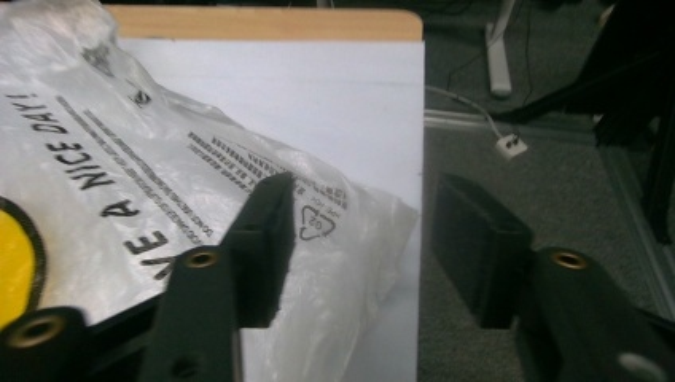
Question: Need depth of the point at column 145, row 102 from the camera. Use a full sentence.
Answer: Measured from the camera, the point at column 145, row 102 is 21.0 cm away.

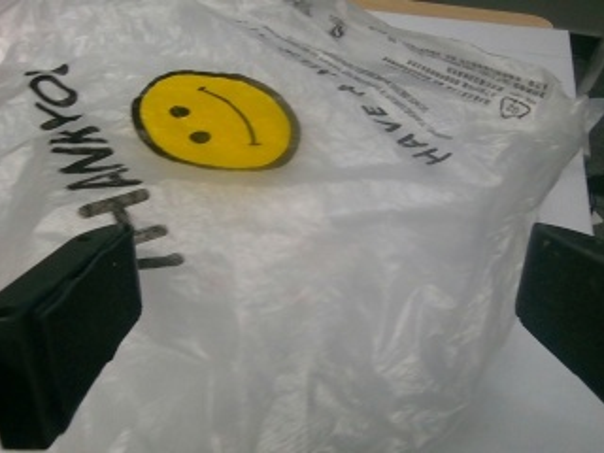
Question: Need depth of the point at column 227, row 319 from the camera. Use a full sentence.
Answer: Measured from the camera, the point at column 227, row 319 is 15.5 cm away.

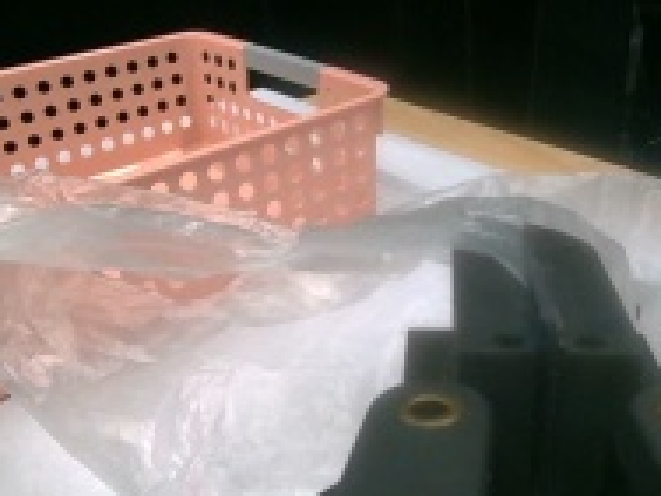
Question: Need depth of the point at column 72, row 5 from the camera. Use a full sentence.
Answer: Measured from the camera, the point at column 72, row 5 is 107.2 cm away.

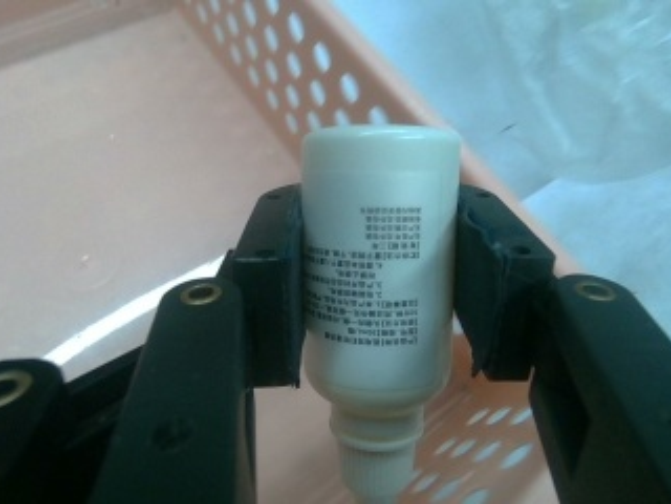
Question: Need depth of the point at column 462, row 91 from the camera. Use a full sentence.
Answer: Measured from the camera, the point at column 462, row 91 is 23.4 cm away.

